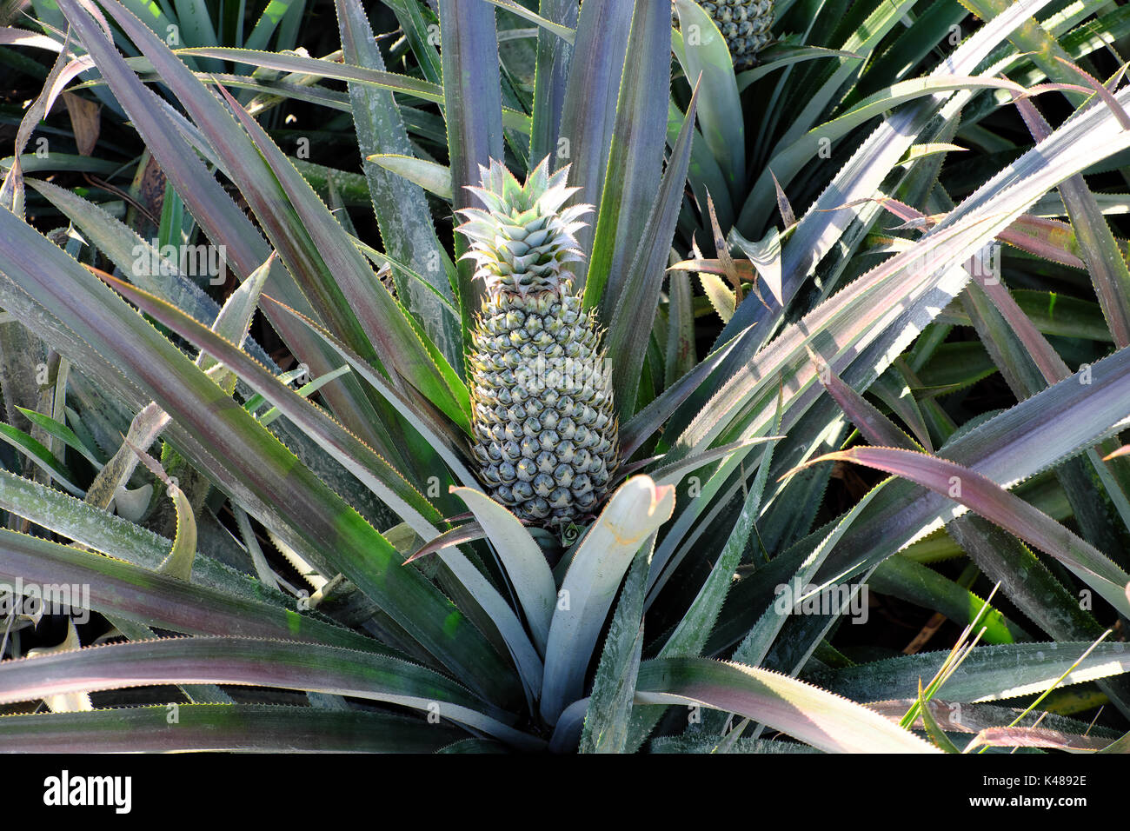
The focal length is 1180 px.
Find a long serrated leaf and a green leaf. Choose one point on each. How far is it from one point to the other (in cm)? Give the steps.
Long serrated leaf: pixel (774, 703), depth ≈ 74.2 cm
Green leaf: pixel (647, 275), depth ≈ 95.8 cm
Difference across the image ≈ 30.2 cm
Depth difference = 95.8 − 74.2 = 21.6 cm
Straight-line distance = √(difference across the image² + depth difference²) = √(30.2² + 21.6²) = 37.1 cm
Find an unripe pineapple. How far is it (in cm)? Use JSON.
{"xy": [537, 355], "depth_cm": 84.2}
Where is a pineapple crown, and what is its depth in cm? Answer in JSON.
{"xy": [522, 229], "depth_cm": 81.8}
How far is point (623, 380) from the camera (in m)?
0.98
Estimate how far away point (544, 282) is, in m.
0.85
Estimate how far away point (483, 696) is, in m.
0.95
